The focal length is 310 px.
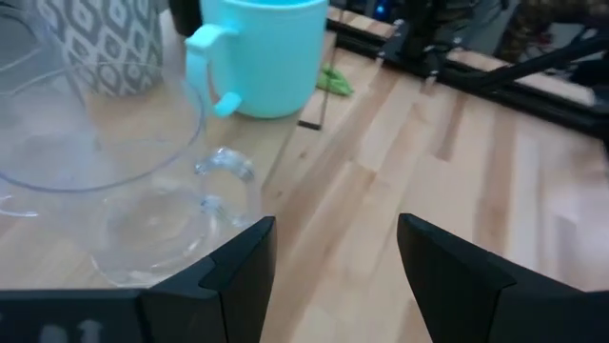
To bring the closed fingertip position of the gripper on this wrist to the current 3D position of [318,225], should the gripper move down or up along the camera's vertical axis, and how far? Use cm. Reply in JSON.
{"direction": "down", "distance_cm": 4.0}

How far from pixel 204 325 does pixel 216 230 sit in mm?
135

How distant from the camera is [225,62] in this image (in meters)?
0.209

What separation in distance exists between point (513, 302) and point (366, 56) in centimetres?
64.2

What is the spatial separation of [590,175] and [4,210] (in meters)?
0.671

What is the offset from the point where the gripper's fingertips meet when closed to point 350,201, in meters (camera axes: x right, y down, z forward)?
(0.044, 0.015, 0.278)

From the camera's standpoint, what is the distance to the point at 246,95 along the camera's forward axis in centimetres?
22.9

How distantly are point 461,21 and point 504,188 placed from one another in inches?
12.01

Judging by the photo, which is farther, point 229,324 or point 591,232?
point 591,232

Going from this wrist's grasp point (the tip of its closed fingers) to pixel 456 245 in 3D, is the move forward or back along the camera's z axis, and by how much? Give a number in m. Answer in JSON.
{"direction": "back", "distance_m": 0.031}

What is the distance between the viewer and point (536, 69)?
0.512m

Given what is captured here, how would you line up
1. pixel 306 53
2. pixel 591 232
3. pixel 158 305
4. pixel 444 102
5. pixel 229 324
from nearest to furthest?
pixel 158 305 → pixel 229 324 → pixel 306 53 → pixel 591 232 → pixel 444 102

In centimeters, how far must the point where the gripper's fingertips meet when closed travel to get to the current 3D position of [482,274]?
5.3

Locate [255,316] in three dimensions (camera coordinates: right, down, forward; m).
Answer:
(-0.013, 0.037, 0.079)

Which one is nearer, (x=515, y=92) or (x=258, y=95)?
(x=258, y=95)

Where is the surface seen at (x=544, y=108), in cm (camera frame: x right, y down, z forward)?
(43.0, -12.0, 55.3)

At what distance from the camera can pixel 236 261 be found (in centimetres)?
7.0

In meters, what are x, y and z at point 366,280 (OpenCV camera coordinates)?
(0.062, 0.111, 0.322)

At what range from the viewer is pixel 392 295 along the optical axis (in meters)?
0.314

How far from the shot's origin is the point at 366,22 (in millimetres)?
740

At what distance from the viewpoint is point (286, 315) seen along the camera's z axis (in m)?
0.291

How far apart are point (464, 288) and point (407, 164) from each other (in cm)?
39.2

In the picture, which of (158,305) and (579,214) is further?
(579,214)

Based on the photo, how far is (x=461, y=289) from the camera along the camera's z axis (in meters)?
0.069

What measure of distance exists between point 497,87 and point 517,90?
5.3cm

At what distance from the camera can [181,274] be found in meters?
0.064

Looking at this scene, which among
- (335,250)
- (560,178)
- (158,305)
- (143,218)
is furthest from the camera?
(560,178)
